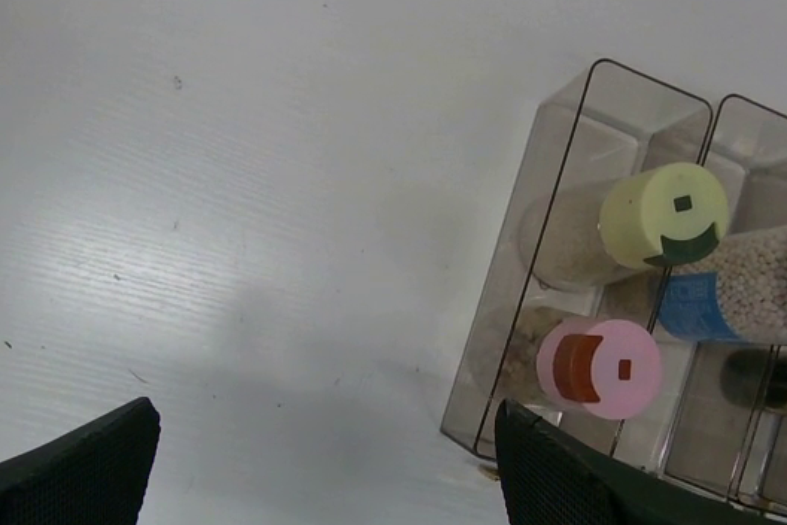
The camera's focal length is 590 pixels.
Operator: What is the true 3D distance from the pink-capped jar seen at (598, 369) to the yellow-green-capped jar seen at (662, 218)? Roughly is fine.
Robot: 8 cm.
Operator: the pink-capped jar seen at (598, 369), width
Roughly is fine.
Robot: 4 cm.
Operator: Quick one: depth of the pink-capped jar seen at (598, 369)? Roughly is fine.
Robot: 26 cm.
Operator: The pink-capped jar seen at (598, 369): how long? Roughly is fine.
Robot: 8 cm.
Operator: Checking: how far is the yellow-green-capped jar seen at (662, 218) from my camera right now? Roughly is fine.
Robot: 27 cm.
